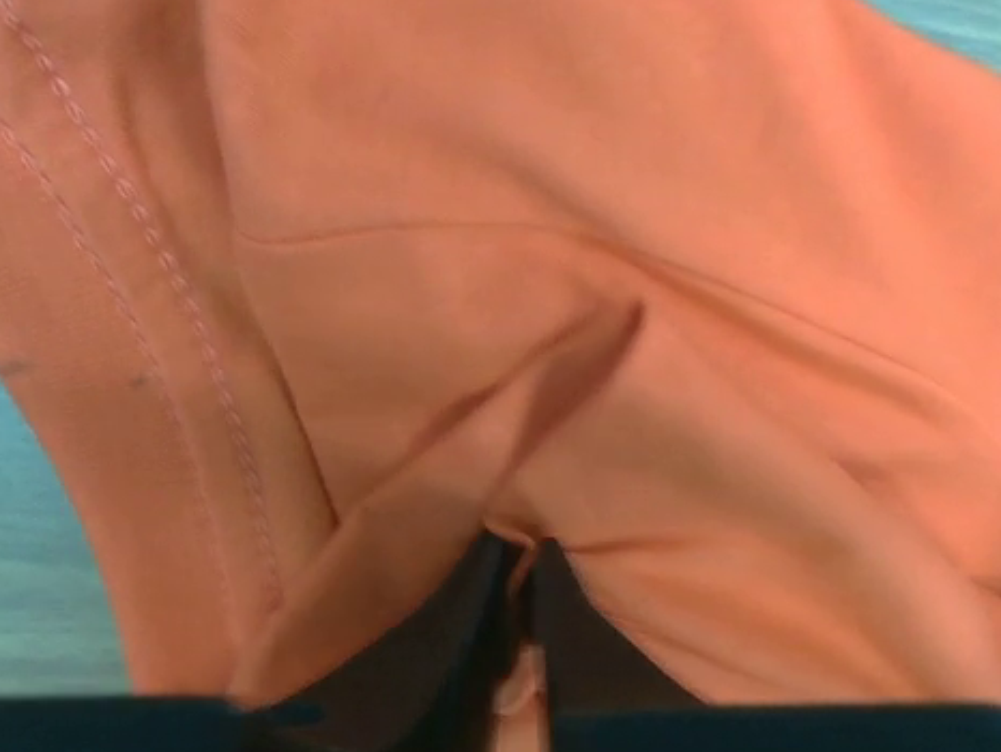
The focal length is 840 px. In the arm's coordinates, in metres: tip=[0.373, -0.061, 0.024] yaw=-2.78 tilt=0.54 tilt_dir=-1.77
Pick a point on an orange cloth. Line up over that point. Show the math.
Orange cloth: pixel (357, 243)
Spot straight below the gripper: (509, 542)
Offset right in the image ≈ -0.022 m
Offset up in the image ≈ 0.055 m
Image right, in the arm's axes = (cos(yaw), sin(yaw)) = (cos(-2.78), sin(-2.78)) = (-0.935, -0.354)
Image up, in the arm's axes = (-sin(yaw), cos(yaw)) = (0.354, -0.935)
Move = offset right × image right + offset up × image up = -0.022 × (-0.935, -0.354) + 0.055 × (0.354, -0.935) = (0.040, -0.044) m
New position = tip + move = (0.373, -0.061) + (0.040, -0.044) = (0.413, -0.105) m
Distance to move = √(0.040² + (-0.044)²) = 0.059 m
Lined up already (within 0.02 m)? 0.059 ≥ 0.02, so no
